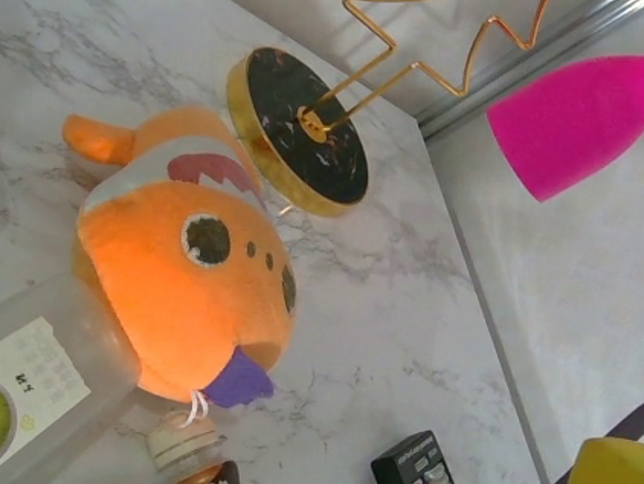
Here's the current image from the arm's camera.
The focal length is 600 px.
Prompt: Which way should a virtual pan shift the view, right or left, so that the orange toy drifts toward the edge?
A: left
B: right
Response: B

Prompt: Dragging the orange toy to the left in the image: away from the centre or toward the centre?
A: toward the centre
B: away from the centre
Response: B

